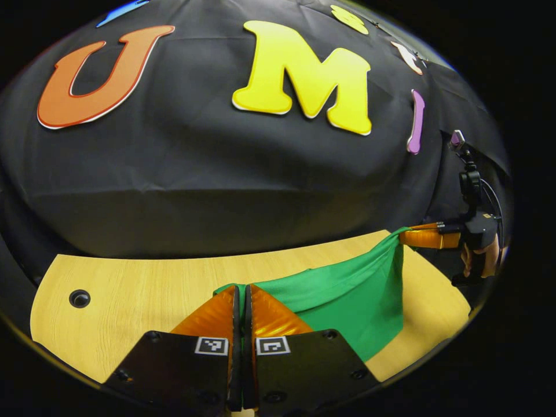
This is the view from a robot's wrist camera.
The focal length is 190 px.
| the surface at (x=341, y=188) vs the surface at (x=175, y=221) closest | The surface at (x=175, y=221). |
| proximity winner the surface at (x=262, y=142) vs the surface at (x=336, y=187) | The surface at (x=262, y=142). |
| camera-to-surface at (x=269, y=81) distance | 25.5 centimetres. |
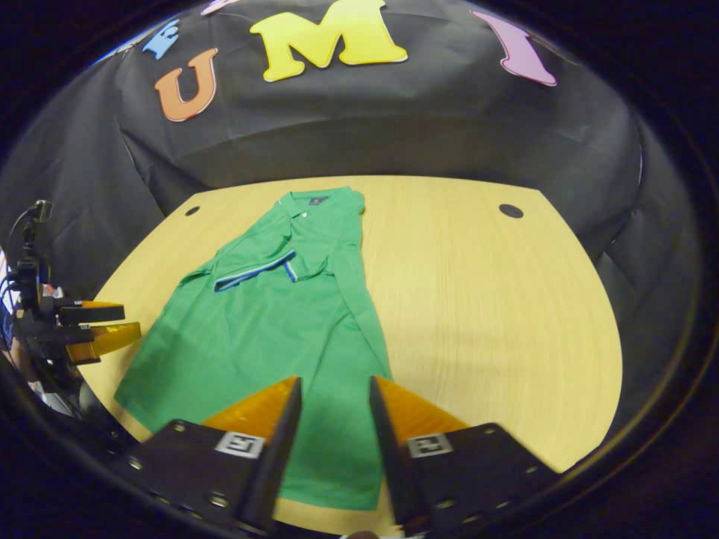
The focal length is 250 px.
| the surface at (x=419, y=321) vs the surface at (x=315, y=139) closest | The surface at (x=419, y=321). |
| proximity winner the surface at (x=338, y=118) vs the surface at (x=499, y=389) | The surface at (x=499, y=389). |
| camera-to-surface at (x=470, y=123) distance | 39.7 centimetres. |
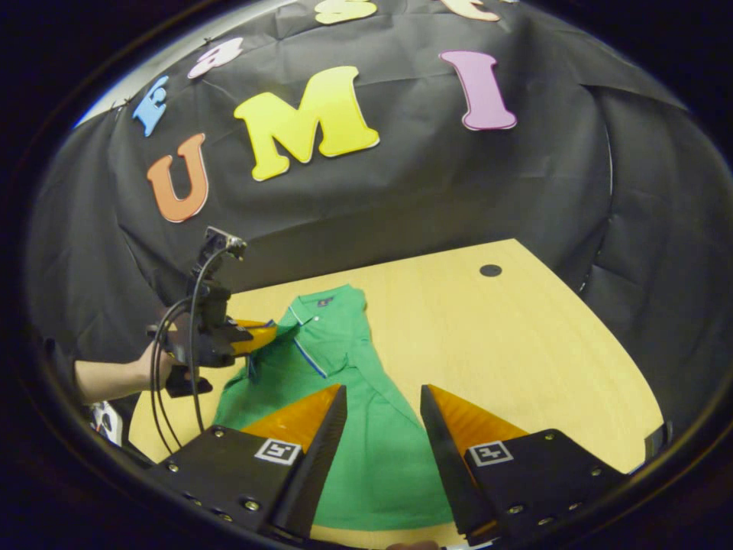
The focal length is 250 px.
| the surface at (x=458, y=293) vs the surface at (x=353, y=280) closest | The surface at (x=458, y=293). |
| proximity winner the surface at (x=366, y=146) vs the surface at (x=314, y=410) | The surface at (x=314, y=410). |
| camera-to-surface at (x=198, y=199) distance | 60.4 centimetres. |
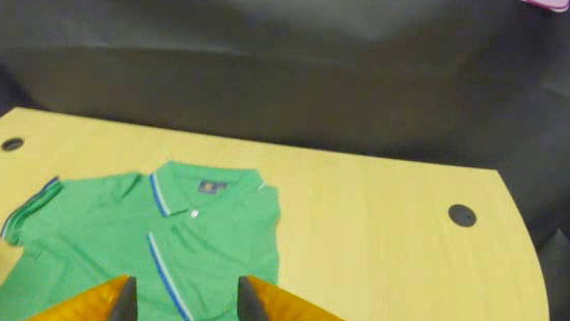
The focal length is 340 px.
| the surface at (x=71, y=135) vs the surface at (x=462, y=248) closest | The surface at (x=462, y=248). |
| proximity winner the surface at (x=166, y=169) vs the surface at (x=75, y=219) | The surface at (x=75, y=219). |
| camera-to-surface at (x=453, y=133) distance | 56.1 centimetres. |
